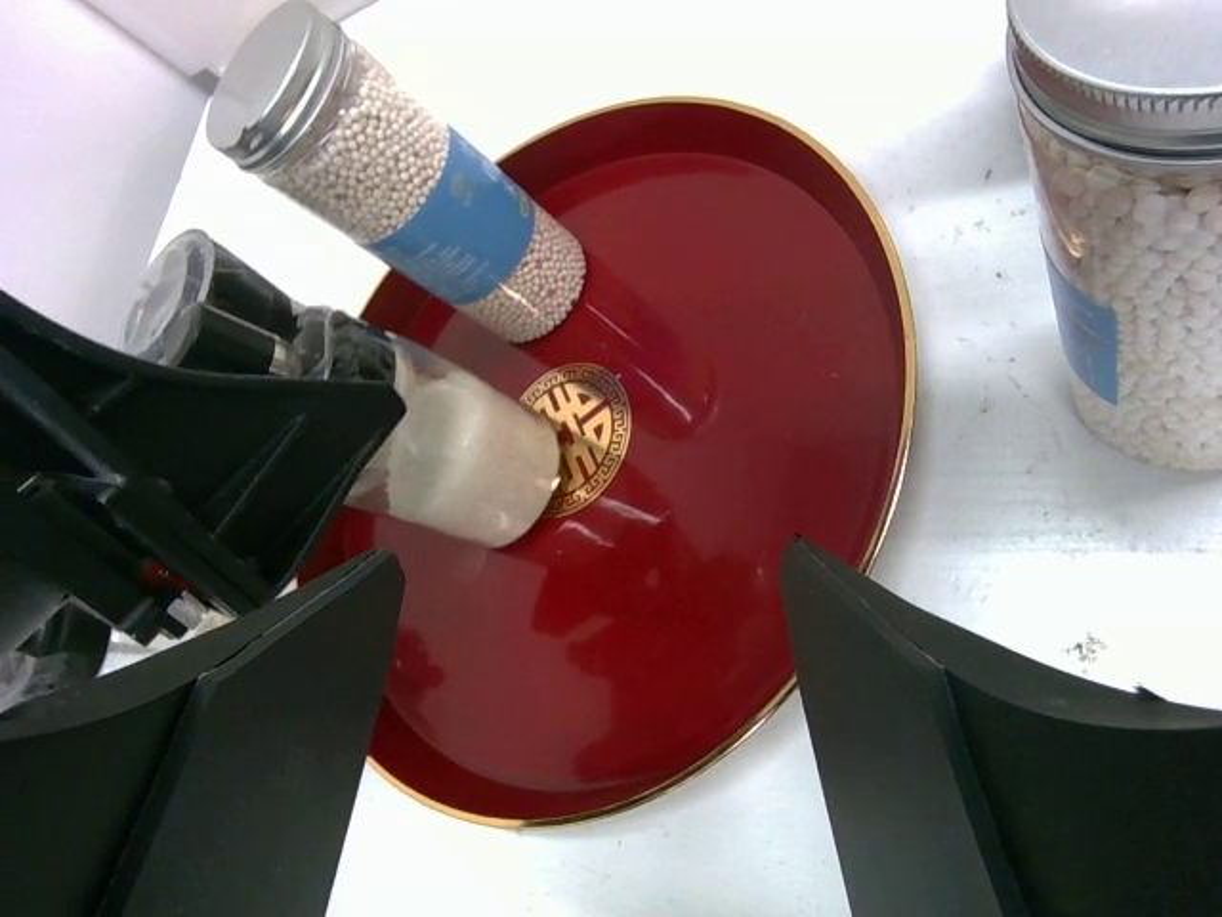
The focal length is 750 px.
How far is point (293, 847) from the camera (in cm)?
10.0
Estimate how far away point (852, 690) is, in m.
0.105
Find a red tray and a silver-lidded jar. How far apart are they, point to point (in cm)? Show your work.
Red tray: at (728, 371), depth: about 28.8 cm
Silver-lidded jar: at (308, 113), depth: about 23.5 cm
Difference across the image: about 15.9 cm
Depth difference = 28.8 - 23.5 = 5.3 cm
Straight-line distance = sqrt(difference across the image^2 + depth difference^2) = sqrt(15.9^2 + 5.3^2) = 16.8 cm
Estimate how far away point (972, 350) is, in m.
0.243
